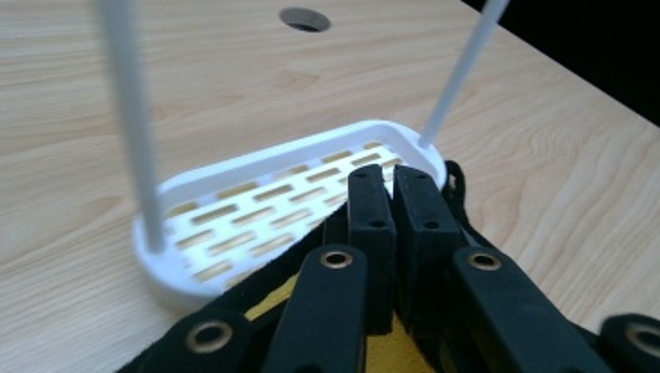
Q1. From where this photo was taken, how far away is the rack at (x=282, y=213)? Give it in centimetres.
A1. 19.8 cm.

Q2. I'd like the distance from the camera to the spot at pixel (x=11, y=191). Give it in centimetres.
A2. 19.3 cm.

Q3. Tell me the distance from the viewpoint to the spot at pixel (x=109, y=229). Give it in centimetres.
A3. 18.9 cm.

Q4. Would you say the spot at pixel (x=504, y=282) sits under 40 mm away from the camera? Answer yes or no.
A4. No.

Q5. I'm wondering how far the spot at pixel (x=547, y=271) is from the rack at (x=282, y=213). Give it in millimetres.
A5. 156 mm.

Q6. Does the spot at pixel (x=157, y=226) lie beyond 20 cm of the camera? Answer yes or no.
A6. No.

